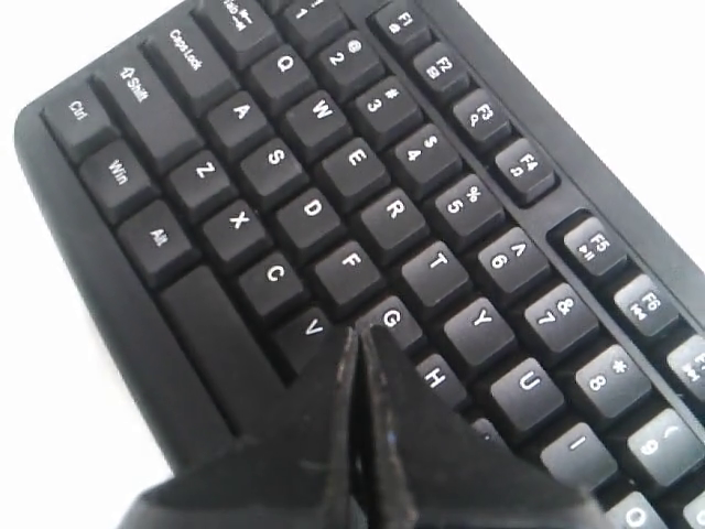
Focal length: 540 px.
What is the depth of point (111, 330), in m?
0.158
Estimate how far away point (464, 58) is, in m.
0.163
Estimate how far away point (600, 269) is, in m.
0.143
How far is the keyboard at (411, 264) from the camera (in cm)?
15.3
